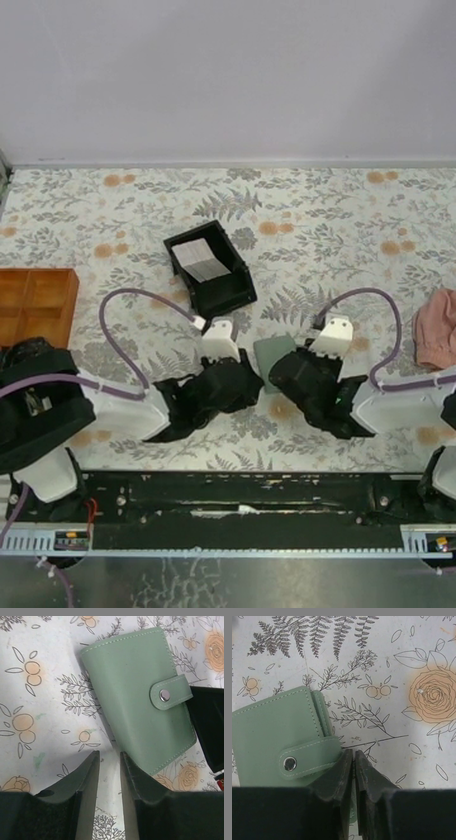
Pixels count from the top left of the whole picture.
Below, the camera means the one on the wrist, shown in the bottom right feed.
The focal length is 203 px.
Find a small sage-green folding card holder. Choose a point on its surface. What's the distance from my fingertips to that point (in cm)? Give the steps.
Where the fingertips would meet: at (353, 755), depth ≈ 14.9 cm
Small sage-green folding card holder: at (274, 739), depth ≈ 14.4 cm
Ahead = object depth − fingertip depth = 14.4 − 14.9 = -0.5 cm
Right of the fingertips ≈ -5.7 cm
Down from the fingertips ≈ -1.1 cm
Straight-line distance = √(ahead² + right² + down²) = √((-0.5)² + (-5.7)² + (-1.1)²) = 5.8 cm
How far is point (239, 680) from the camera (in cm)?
17.6
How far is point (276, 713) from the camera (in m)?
0.147
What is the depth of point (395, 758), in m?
0.149
